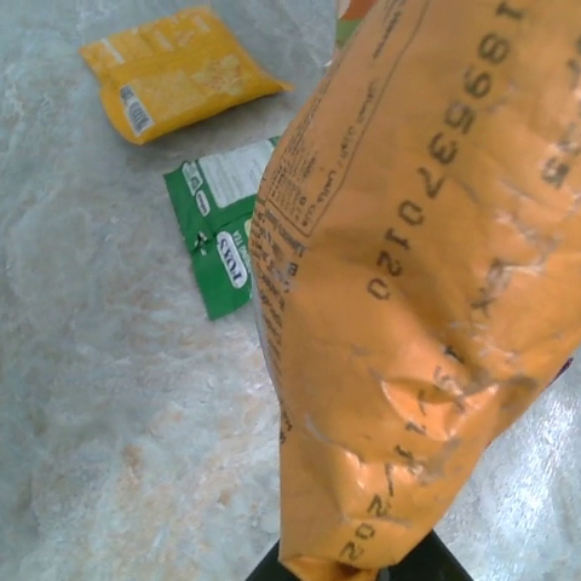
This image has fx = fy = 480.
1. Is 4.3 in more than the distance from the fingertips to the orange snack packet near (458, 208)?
yes
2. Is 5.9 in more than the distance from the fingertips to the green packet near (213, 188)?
no
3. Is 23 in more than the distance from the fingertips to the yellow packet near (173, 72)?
yes
